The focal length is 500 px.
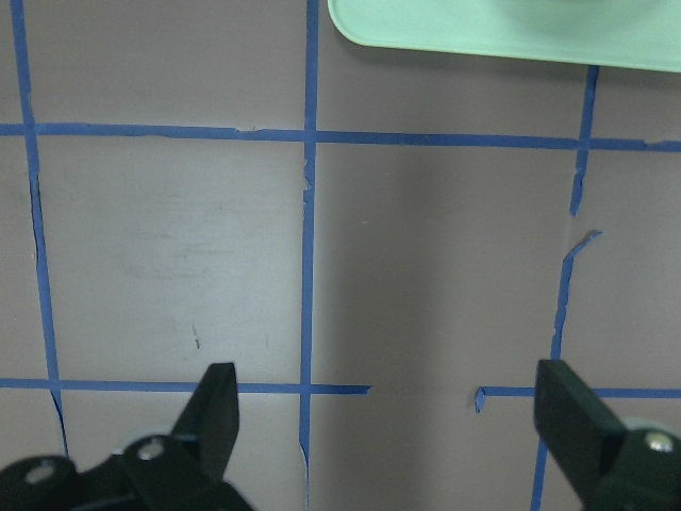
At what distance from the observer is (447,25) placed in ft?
1.34

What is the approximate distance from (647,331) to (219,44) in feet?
1.54

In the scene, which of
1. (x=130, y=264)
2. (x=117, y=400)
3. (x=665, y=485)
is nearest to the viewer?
(x=665, y=485)

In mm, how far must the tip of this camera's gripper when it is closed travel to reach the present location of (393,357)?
323

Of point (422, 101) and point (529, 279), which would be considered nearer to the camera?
point (422, 101)

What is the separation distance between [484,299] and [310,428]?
0.21 meters

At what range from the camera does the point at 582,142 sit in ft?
1.42

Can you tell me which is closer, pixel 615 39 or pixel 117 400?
pixel 615 39

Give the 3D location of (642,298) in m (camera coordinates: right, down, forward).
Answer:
(0.276, 0.042, 0.468)

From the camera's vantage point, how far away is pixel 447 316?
1.534ft

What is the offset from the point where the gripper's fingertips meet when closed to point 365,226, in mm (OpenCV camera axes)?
(3, -63, 288)

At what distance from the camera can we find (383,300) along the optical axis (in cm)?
46.2

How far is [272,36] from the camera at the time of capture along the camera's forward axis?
41.0 cm

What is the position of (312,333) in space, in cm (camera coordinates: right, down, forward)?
(-3.5, 7.5, 46.8)

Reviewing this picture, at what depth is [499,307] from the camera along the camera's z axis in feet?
1.53

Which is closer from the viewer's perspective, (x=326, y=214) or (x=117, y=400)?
(x=326, y=214)

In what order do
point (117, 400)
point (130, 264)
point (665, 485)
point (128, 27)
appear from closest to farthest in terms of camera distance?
1. point (665, 485)
2. point (128, 27)
3. point (130, 264)
4. point (117, 400)

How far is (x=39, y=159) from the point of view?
0.43 metres

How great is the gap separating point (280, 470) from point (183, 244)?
24.5 centimetres

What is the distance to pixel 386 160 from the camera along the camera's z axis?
0.43 m

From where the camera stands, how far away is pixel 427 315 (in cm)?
46.7

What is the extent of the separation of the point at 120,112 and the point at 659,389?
1.848 feet

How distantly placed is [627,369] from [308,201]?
348 millimetres

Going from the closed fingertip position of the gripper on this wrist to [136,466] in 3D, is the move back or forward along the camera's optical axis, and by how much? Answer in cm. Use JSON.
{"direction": "back", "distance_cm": 6.5}

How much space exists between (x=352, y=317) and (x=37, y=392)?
0.31 m

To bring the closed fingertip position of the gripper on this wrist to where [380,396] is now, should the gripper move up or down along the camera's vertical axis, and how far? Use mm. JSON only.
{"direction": "down", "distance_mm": 100}

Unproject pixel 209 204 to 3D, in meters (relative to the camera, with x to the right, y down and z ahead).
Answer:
(-0.124, -0.043, 0.440)
